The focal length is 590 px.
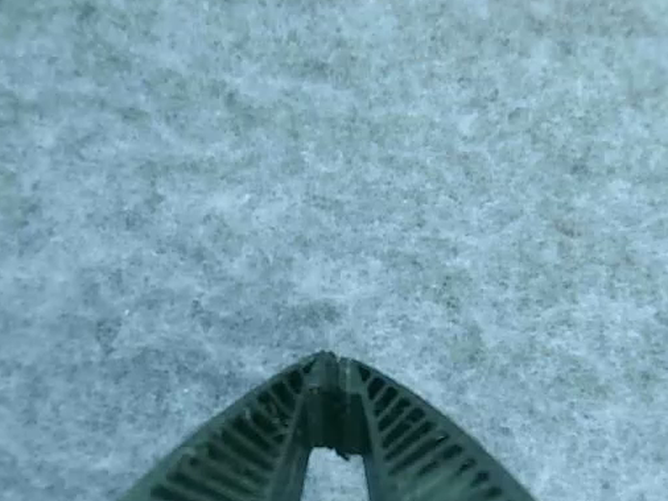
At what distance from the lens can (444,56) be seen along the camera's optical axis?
158mm

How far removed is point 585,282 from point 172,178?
10.5 centimetres

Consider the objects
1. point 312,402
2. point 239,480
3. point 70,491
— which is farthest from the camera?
point 70,491

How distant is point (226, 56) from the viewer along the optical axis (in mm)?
159

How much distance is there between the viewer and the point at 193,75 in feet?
0.517

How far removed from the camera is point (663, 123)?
15.2 centimetres

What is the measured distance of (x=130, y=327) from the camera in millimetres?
141

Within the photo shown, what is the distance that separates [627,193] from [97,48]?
0.141 meters

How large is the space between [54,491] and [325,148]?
0.325 feet

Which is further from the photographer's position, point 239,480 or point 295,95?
point 295,95

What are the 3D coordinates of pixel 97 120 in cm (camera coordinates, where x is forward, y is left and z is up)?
(15.5, 5.9, 3.3)

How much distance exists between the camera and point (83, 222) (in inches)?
5.83

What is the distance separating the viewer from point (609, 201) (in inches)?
5.78

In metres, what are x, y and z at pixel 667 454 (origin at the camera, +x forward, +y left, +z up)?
(0.132, -0.077, -0.047)

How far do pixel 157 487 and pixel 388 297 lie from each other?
0.234 ft

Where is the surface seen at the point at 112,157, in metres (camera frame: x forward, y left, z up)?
(0.153, 0.054, 0.023)

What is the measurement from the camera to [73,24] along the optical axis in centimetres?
16.2

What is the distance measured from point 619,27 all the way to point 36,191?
0.157 meters

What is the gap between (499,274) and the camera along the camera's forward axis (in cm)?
14.3

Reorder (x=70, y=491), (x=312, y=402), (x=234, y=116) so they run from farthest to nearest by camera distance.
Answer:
(x=234, y=116)
(x=70, y=491)
(x=312, y=402)

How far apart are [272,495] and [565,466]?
78mm
